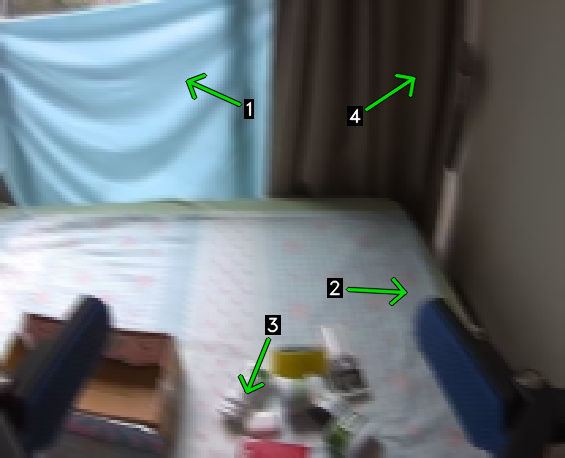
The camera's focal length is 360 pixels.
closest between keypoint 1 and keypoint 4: Keypoint 4
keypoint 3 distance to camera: 0.555 m
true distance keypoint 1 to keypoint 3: 0.938 m
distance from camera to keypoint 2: 0.773 m
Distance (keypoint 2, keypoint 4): 0.590 m
